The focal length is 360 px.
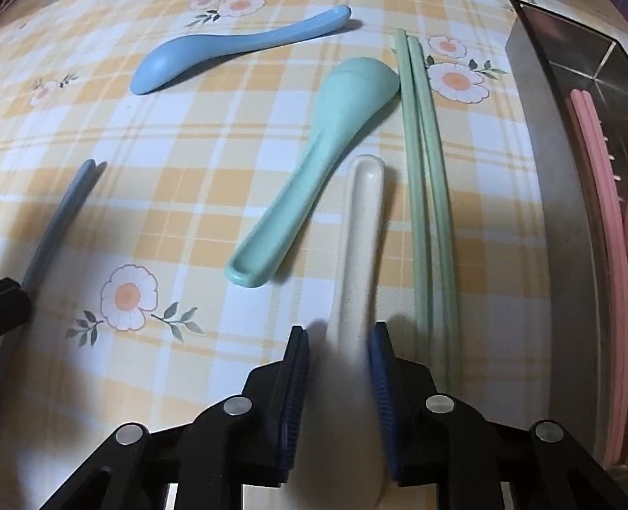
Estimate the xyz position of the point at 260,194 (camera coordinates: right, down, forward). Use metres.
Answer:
(-0.024, -0.027, 0.155)

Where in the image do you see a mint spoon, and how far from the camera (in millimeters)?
(320, 147), 154 millimeters

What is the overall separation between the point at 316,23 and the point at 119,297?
19.2 centimetres

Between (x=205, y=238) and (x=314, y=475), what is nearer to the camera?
(x=314, y=475)

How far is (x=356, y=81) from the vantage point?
157mm

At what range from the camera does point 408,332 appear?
5.12 inches

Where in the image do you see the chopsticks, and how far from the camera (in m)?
(55,228), 0.150 m

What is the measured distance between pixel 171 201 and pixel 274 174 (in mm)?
50

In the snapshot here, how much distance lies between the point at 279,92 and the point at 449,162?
0.319 feet

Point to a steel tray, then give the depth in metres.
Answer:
(546, 159), 0.141 metres

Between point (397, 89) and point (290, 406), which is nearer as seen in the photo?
point (290, 406)

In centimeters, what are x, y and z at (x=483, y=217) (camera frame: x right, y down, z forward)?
(7.6, -1.7, 14.7)

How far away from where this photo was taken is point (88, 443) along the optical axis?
0.380 ft

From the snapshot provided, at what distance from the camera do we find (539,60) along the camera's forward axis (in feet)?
0.445

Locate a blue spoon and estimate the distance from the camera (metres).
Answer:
[228, 49], 0.188 metres

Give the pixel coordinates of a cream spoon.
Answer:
(364,216)

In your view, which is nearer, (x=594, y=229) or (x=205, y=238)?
(x=594, y=229)

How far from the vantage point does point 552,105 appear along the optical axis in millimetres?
127

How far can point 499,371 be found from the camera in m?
0.122

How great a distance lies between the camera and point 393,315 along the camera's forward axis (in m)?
0.133

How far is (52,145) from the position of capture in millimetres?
181

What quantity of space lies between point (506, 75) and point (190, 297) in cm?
22.3
